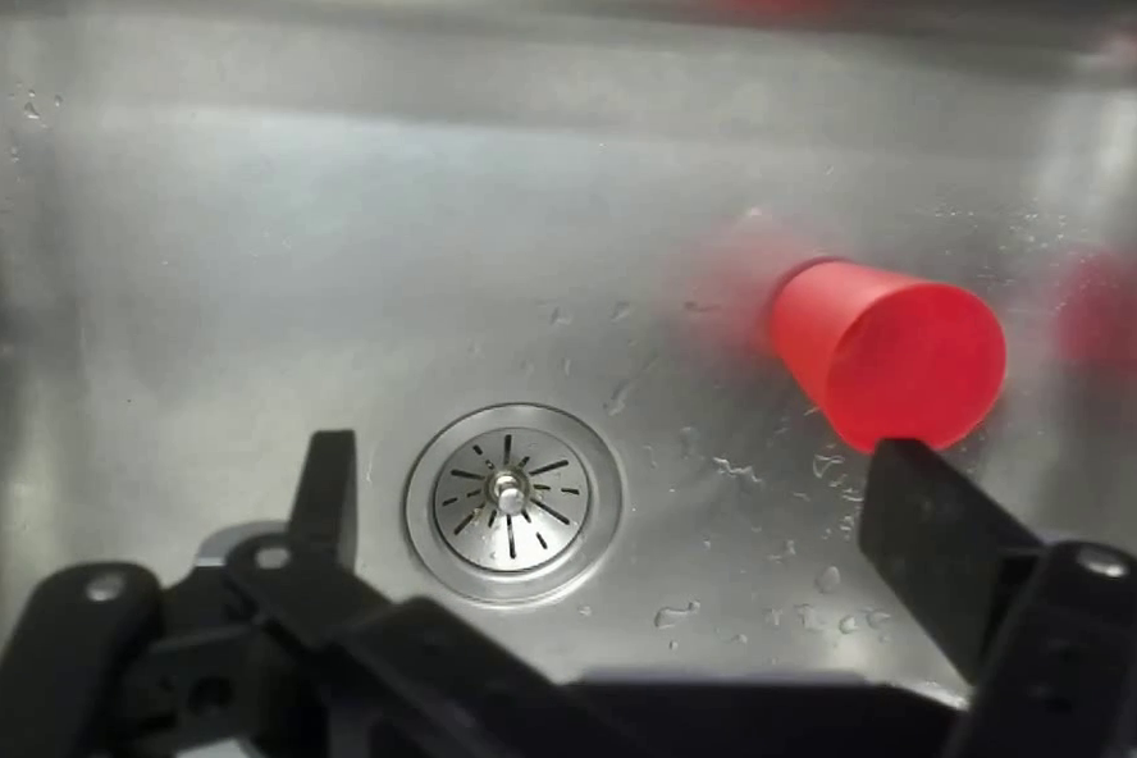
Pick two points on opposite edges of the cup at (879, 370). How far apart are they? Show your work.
Real span ≈ 7.8 cm
Edge pixels: (862, 450), (902, 274)
Span in the image = √((902 − 862)² + (450 − 274)²) = 180 px
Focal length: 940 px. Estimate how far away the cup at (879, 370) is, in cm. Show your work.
Depth = focal length × real span ÷ span in the image = 940 × 7.8 ÷ 180 = 40.7 cm
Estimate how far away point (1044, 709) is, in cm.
8.3
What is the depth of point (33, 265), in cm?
44.4
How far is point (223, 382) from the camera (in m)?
0.472
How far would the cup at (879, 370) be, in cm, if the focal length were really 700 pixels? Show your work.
Depth = focal length × real span ÷ span in the image = 700 × 7.8 ÷ 180 = 30.3 cm
